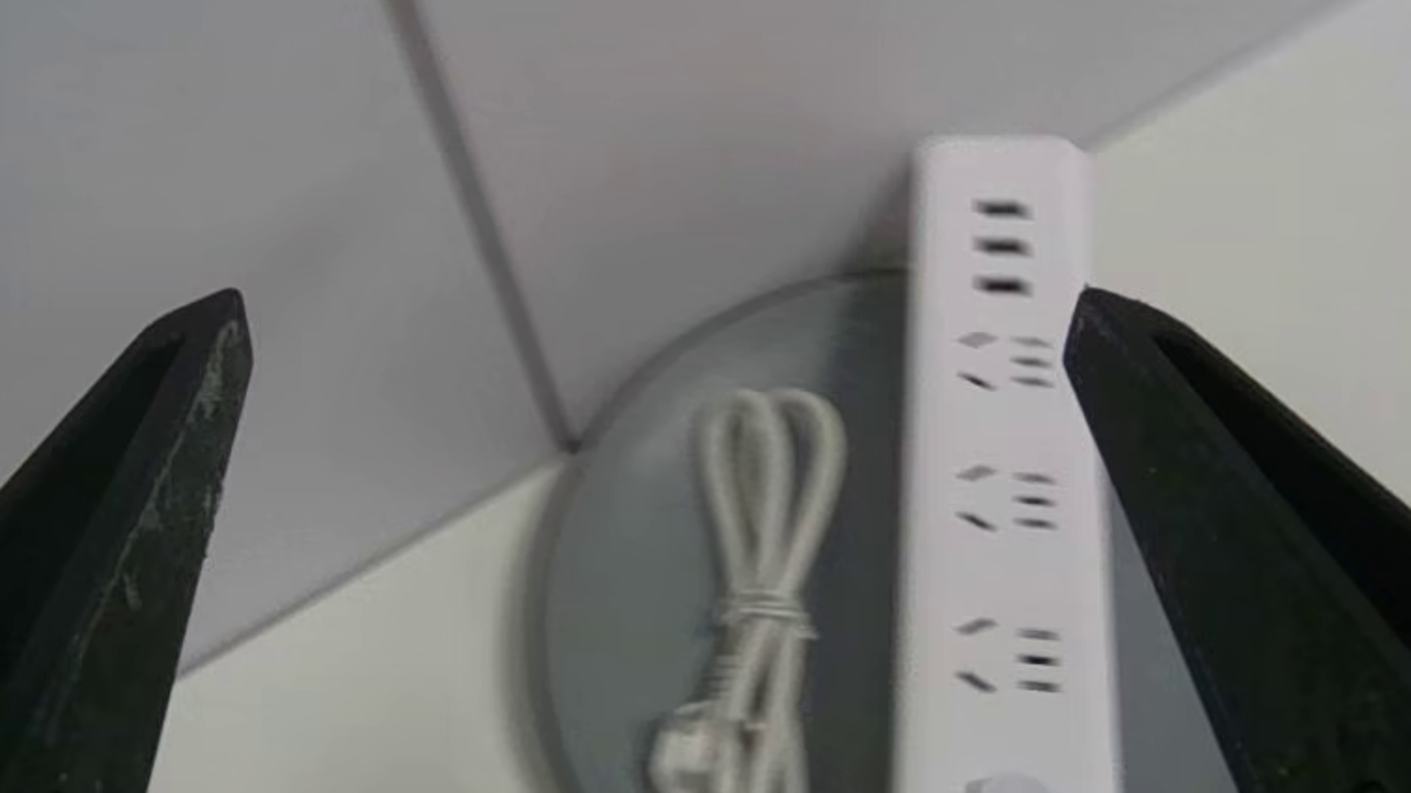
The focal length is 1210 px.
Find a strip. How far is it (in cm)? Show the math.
Location: (1006, 573)
Opposite edges: (900, 563), (1109, 563)
Size in pixels = 1109 - 900 = 209 px
Physical size ≈ 5.0 cm
Depth = focal length · physical size / size in pixels = 1210 · 5.0 / 209 = 28.9 cm
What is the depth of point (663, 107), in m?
0.310
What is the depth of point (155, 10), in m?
0.224
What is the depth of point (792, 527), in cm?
36.2
